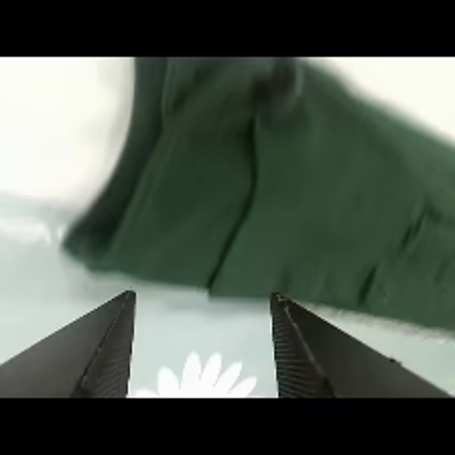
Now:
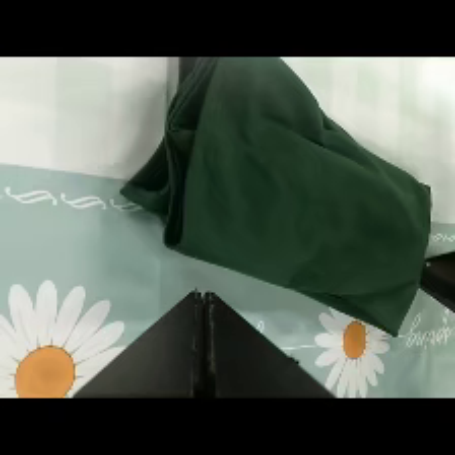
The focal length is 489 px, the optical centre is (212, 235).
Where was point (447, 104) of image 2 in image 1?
out of view
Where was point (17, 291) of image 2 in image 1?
[192, 364]
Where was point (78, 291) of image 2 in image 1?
[235, 371]
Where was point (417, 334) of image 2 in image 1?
out of view
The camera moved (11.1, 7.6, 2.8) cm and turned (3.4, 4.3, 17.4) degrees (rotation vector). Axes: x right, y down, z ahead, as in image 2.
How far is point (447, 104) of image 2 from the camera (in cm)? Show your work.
Same point in image 1: out of view, so can't triangulate
Estimated depth ≈ 61.9 cm
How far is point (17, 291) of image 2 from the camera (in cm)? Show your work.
Same point in image 1: (192, 364)
Lens distortion: small
Corrected for the turn = (192, 364) rotated by (-3.4, -4.3, -17.4) degrees = (200, 401)
Shift in x = 200 − 17 = 183 px
Pixels from centre = 200 − 212 = -12 px
Depth = (focal length × move right − pixels from centre × move ahead) ÷ shift = (489 × 11.1 − (-12) × 2.8) ÷ 183 = (5427.9 − (-33.6)) ÷ 183 = 5461.5 ÷ 183 = 29.8 cm
